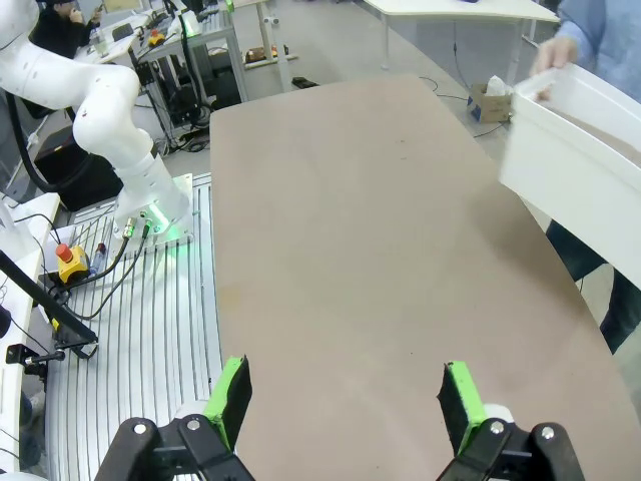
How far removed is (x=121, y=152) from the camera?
0.641 metres

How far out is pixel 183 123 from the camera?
7.702 feet

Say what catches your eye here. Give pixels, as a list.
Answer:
- basket (581, 165)

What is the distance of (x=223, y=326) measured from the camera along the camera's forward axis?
0.544 metres

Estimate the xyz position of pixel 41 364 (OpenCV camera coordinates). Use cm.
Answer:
(-67.3, 26.7, 64.7)

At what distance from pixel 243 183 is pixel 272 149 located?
0.117 metres

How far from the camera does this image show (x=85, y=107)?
1.755ft

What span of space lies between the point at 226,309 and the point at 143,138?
0.432 m

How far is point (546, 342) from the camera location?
46.6cm

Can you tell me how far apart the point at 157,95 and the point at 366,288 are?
217.8 centimetres

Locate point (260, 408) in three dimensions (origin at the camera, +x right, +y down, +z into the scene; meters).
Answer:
(-0.084, 0.215, 0.463)

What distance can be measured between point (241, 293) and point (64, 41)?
2.737m

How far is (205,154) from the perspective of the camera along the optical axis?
2.200 metres

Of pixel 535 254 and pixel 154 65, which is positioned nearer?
pixel 535 254

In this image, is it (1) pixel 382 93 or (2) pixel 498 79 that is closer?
(1) pixel 382 93

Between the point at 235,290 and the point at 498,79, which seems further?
the point at 498,79

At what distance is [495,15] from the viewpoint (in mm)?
1390

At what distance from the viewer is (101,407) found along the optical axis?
0.604m
